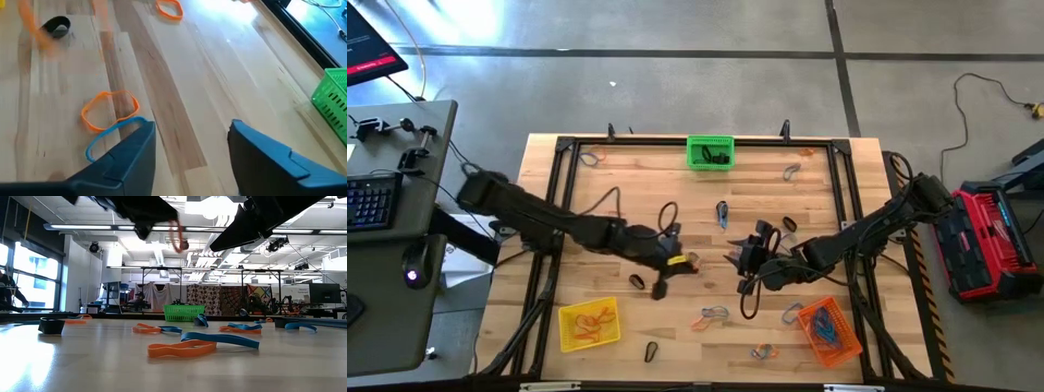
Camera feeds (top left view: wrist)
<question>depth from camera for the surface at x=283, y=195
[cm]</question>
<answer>6</answer>
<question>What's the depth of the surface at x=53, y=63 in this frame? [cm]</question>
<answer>30</answer>
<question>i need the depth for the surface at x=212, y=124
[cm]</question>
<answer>31</answer>
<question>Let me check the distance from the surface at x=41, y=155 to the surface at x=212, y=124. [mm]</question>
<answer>191</answer>
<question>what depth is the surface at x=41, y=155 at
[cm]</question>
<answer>23</answer>
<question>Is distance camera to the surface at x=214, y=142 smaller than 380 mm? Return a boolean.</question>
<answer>true</answer>
